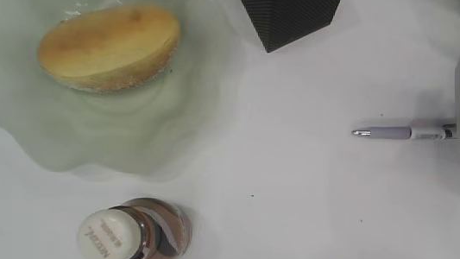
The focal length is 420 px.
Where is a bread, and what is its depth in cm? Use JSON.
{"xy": [110, 46], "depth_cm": 34.6}
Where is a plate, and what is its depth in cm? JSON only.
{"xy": [115, 122], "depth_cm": 40.1}
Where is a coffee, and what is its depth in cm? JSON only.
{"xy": [132, 236], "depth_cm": 24.5}
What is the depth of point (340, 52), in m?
0.418
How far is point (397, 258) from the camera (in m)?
0.404
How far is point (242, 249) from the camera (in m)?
0.400
